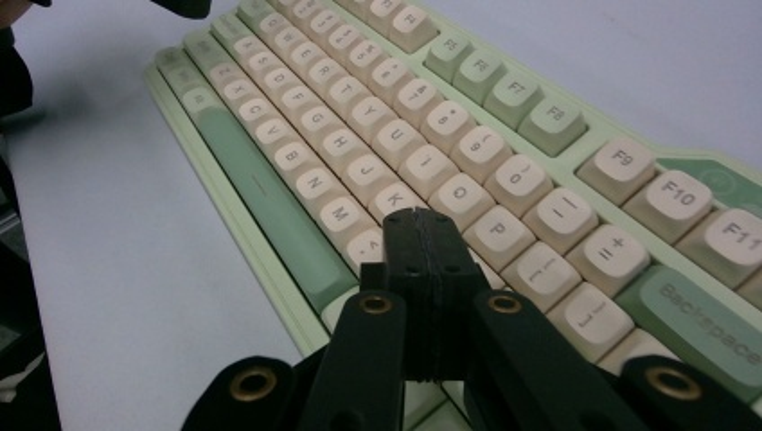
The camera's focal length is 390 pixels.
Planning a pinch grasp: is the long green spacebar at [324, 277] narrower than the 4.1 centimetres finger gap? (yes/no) yes
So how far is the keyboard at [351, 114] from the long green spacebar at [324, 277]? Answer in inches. 3.0 inches
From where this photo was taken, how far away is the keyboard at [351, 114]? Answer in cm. 17.1 centimetres
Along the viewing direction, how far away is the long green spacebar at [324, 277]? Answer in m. 0.136 metres
